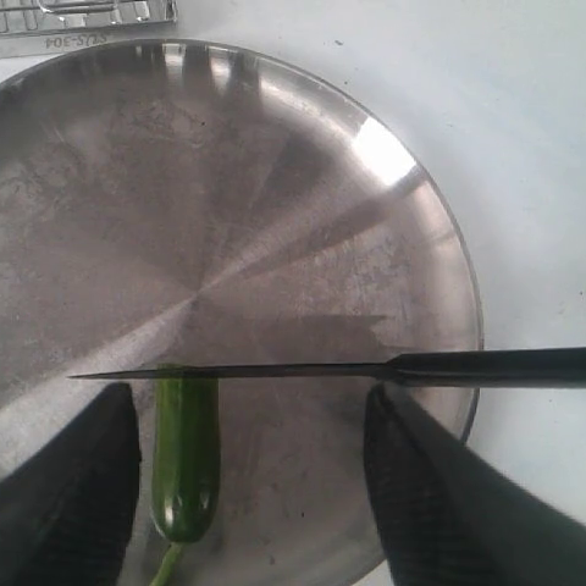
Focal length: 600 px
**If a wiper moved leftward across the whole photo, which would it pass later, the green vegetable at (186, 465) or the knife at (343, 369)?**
the green vegetable

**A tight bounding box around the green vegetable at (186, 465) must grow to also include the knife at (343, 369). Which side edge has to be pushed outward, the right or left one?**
right

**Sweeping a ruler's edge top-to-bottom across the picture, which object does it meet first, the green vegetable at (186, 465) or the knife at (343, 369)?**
the knife

